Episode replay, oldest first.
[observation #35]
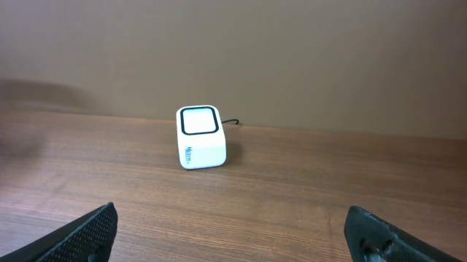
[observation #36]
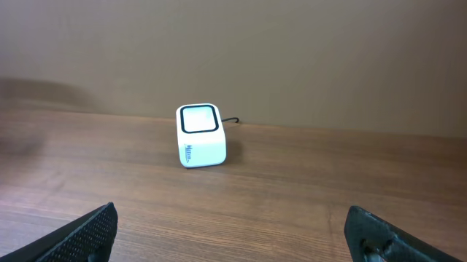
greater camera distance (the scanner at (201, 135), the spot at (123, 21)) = spot at (123, 21)
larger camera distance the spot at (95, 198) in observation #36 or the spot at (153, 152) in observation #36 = spot at (153, 152) in observation #36
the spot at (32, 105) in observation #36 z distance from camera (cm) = 76.2
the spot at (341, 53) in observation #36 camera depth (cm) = 52.4
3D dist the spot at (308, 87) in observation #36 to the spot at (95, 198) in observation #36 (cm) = 49.9
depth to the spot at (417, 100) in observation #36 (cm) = 53.8
